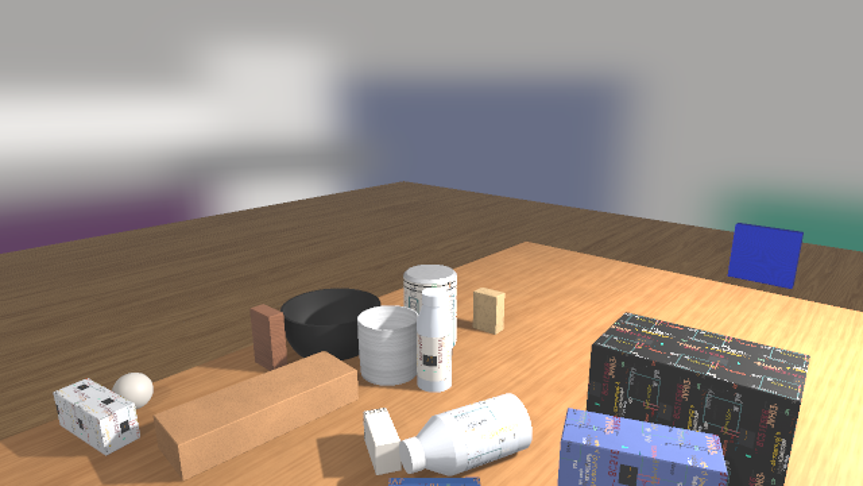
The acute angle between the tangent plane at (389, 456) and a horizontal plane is 90°.
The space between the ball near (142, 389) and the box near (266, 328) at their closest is 5 inches.
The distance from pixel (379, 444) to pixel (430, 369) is 6 inches.
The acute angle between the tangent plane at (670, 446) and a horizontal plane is 0°.
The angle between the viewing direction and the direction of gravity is 74°.
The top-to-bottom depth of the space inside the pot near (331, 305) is 2 inches.
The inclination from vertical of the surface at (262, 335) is 0°.
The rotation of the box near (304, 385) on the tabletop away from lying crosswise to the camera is 44°.
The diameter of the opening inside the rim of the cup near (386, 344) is 3 inches.
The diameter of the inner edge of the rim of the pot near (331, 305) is 5 inches.
